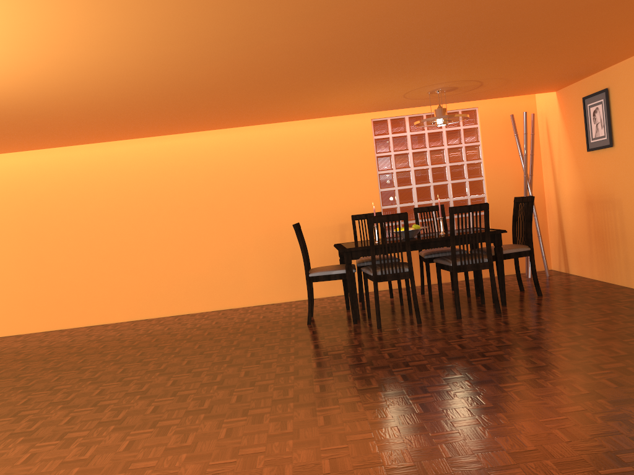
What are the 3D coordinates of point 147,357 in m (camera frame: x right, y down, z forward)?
(-1.19, 0.84, 3.84)

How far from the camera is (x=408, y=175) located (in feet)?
18.1

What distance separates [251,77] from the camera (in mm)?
3237

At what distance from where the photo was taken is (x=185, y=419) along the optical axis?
8.34 ft

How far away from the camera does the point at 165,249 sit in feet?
17.9

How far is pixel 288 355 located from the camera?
3.45 metres

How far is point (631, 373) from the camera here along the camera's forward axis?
2.46 m

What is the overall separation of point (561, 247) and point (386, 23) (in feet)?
11.9

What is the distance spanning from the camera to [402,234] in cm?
437

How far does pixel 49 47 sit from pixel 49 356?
2.74 meters

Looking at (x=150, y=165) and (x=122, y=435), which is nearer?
(x=122, y=435)

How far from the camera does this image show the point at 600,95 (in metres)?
4.35

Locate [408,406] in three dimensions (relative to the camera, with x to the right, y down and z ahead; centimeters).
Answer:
(40, 73, 238)

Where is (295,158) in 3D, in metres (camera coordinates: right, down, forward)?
(-0.21, -0.79, 5.44)

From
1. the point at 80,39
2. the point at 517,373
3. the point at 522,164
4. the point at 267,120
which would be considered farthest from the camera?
the point at 522,164

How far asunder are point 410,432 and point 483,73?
2.75 metres

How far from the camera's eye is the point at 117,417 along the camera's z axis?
8.78ft

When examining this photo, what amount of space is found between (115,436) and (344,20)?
6.92 ft

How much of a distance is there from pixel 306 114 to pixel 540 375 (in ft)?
9.75

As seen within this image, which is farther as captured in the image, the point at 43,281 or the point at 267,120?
the point at 43,281

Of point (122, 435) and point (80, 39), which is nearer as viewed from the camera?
point (80, 39)

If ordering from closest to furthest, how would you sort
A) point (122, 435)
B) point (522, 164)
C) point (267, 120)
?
point (122, 435), point (267, 120), point (522, 164)

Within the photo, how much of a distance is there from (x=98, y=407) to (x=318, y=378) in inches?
45.5
